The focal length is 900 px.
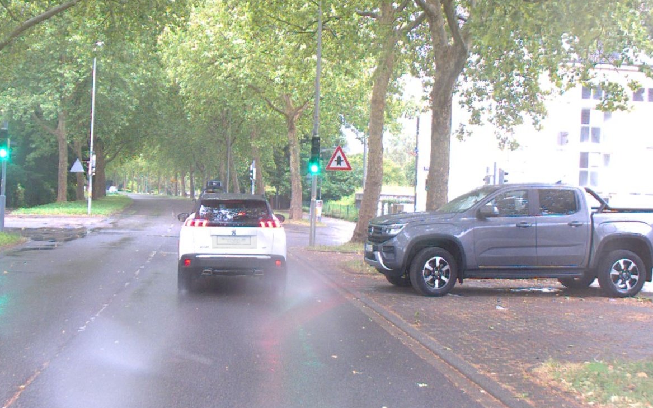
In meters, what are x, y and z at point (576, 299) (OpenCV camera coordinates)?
(3.98, 1.45, 14.77)

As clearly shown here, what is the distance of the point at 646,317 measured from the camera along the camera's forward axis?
1266 centimetres

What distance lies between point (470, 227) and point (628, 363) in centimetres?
668

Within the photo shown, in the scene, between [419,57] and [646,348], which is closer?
[646,348]

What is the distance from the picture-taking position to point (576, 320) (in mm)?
12136

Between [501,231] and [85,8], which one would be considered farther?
[85,8]

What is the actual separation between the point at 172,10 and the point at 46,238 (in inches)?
338

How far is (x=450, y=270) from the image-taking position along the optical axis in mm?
14948

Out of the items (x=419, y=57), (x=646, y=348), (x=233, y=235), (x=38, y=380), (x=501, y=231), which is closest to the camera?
(x=38, y=380)

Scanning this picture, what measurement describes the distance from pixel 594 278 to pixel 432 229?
13.1ft

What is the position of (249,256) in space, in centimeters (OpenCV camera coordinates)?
(-118, 76, 1376)

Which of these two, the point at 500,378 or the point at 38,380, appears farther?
the point at 500,378

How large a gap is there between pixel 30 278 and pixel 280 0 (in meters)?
17.6

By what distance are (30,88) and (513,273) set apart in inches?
1769

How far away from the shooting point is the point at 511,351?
30.5ft

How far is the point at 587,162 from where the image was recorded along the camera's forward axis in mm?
60169

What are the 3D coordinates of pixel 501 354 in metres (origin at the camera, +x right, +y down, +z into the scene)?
(1.72, 1.42, 9.13)

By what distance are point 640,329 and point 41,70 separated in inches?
1937

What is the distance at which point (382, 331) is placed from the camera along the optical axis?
35.0ft

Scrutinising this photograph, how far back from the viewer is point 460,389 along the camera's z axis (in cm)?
764

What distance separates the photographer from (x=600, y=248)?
50.2 ft

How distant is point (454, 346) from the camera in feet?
30.9

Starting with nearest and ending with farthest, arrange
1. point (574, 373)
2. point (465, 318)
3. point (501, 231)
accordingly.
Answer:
1. point (574, 373)
2. point (465, 318)
3. point (501, 231)
